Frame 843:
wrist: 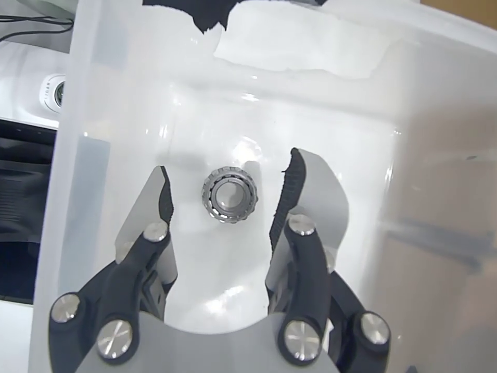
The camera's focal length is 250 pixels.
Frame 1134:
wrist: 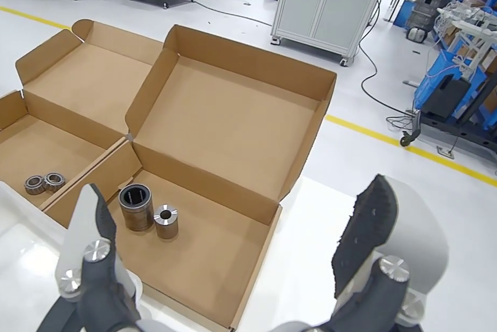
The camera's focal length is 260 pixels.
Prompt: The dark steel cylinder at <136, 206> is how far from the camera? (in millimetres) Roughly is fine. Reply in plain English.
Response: I'd say 395 mm.

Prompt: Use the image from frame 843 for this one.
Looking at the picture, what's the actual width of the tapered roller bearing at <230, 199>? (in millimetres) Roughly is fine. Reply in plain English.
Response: Looks like 36 mm.

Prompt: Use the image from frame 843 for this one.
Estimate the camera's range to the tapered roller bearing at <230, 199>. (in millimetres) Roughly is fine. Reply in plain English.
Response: 167 mm from the camera.

